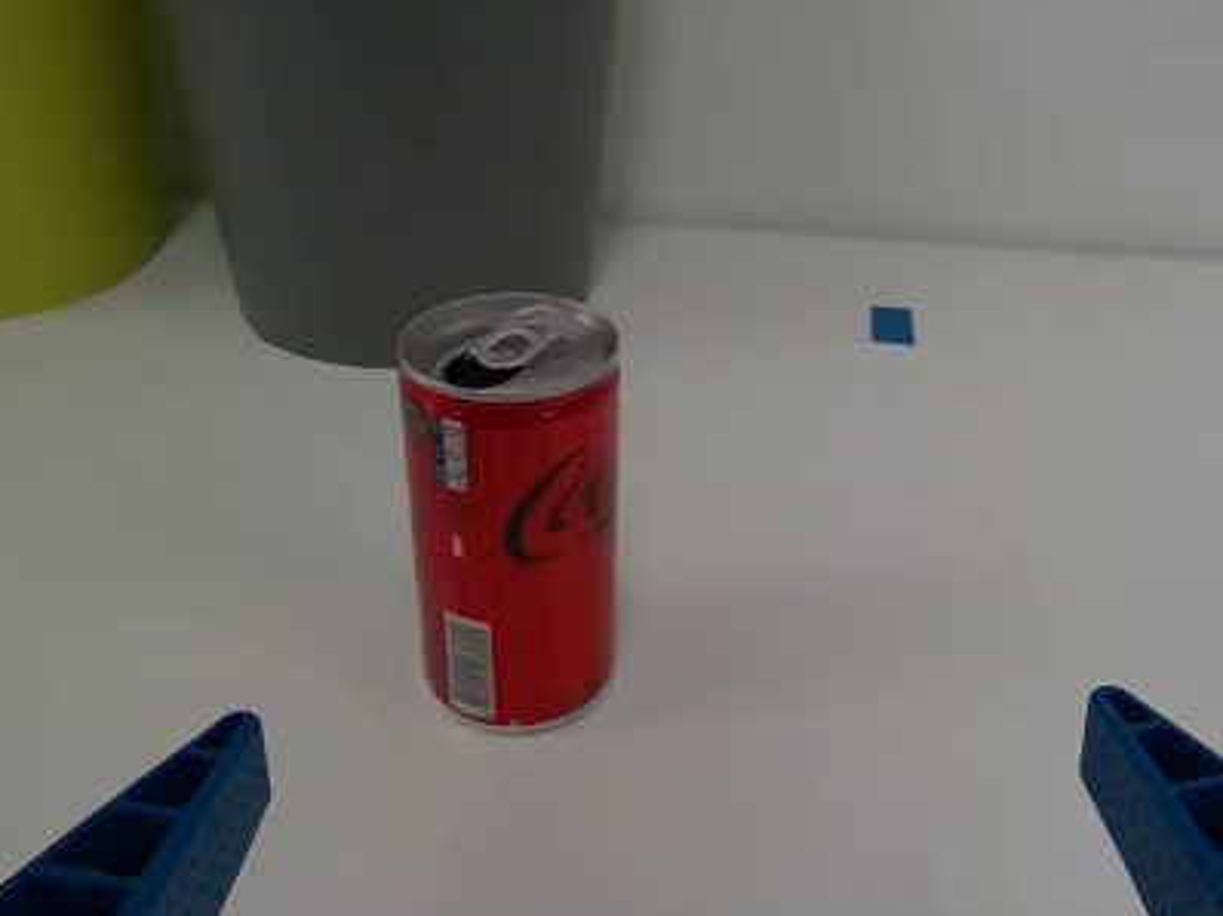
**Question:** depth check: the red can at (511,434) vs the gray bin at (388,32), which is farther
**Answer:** Of the red can at (511,434) and the gray bin at (388,32), the camera is farther from the gray bin.

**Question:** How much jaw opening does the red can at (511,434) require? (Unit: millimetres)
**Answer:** Width-wise, the red can at (511,434) comes in at 48 mm.

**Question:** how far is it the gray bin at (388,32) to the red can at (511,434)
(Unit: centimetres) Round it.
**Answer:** In the real scene, the gray bin at (388,32) and the red can at (511,434) are separated by 21 cm, point to point.

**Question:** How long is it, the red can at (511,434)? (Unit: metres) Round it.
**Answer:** Based on the photo, the length of the red can at (511,434) is estimated at 0.11 m.

